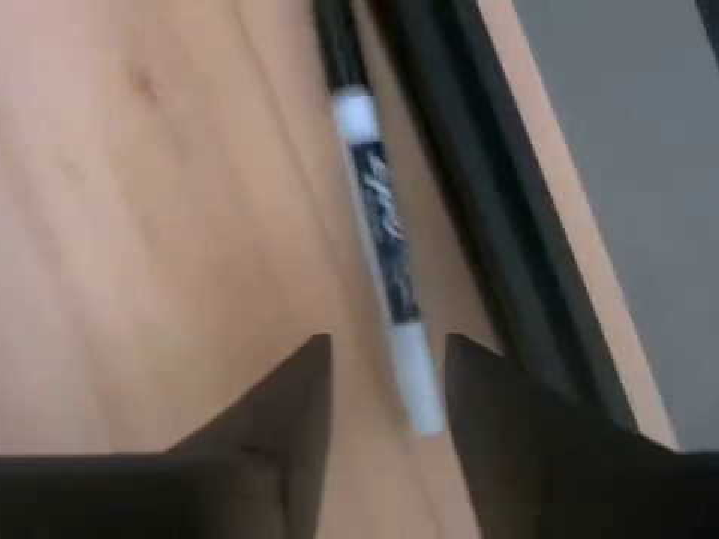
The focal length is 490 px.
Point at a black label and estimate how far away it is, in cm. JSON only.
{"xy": [373, 177], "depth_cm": 12.2}
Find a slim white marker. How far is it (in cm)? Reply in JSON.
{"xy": [354, 105], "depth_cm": 12.1}
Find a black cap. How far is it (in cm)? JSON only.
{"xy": [343, 65], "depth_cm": 12.0}
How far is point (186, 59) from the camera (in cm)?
12.8
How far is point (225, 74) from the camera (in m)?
0.129
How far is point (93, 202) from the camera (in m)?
0.125
